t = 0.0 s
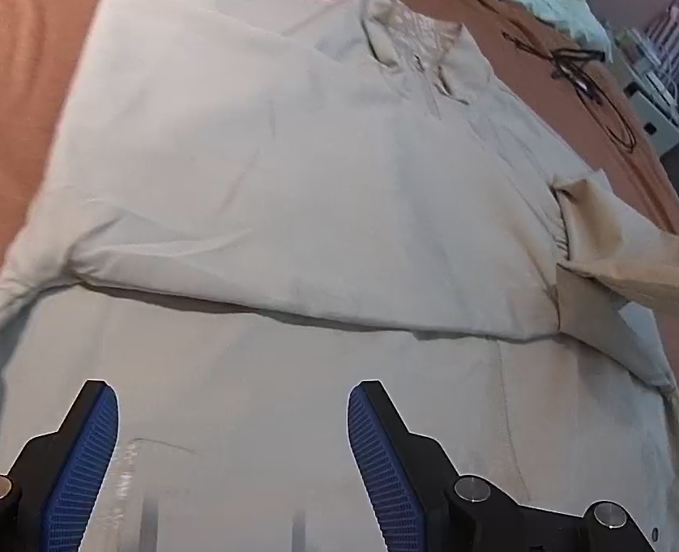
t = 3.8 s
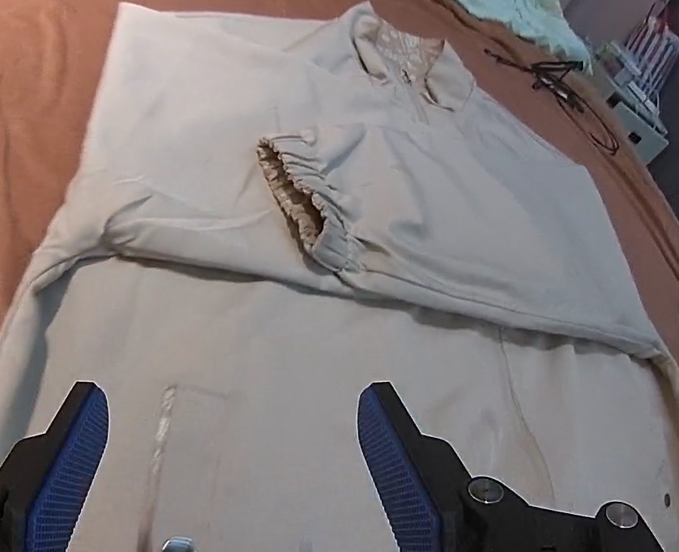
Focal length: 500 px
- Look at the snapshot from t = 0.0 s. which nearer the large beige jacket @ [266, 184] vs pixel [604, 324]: The large beige jacket @ [266, 184]
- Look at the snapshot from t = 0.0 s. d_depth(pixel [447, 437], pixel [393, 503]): 0.200 metres
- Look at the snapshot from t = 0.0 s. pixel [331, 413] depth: 0.259 metres
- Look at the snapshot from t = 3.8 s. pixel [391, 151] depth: 0.424 metres
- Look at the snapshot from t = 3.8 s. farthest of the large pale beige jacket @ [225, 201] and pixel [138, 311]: The large pale beige jacket @ [225, 201]
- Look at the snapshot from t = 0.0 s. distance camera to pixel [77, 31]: 0.305 metres
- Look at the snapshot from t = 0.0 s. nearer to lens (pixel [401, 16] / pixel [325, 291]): Pixel [325, 291]
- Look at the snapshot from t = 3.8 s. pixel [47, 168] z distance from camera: 0.263 metres
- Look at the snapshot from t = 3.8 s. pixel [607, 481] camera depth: 0.336 metres
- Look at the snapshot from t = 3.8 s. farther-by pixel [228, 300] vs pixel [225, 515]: 0.071 metres
